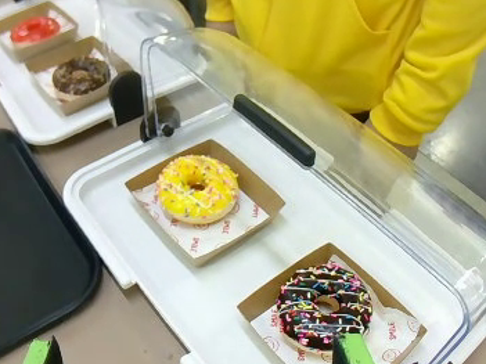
Input: How about the donut @ (195, 190), does it exceed 200 millimeters across? Answer yes or no.
Output: No.
Input: Find the depth of the small brown cardboard tray @ (202, 242).
Output: About 556 millimeters.
Input: Report the depth value at the donut @ (195, 190).
Output: About 591 millimeters.
